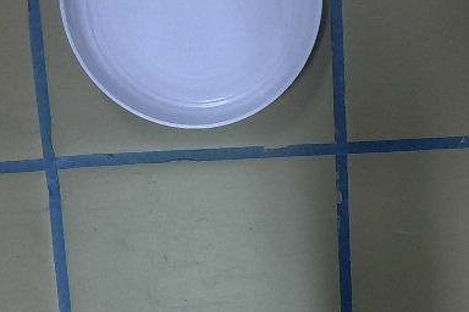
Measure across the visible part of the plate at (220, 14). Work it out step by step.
Physical size ≈ 19.8 cm
Edge pixels: (61, 14), (320, 14)
Apparent size = 320 - 61 = 259 px
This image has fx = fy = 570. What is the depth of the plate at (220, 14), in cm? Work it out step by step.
Distance = focal length · physical size / apparent size = 570 · 19.8 / 259 = 43.6 cm
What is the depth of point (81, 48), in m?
0.44
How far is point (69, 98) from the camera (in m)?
0.46
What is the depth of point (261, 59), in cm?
45.4
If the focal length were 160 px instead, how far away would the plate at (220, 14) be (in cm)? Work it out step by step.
Distance = focal length · physical size / apparent size = 160 · 19.8 / 259 = 12.2 cm
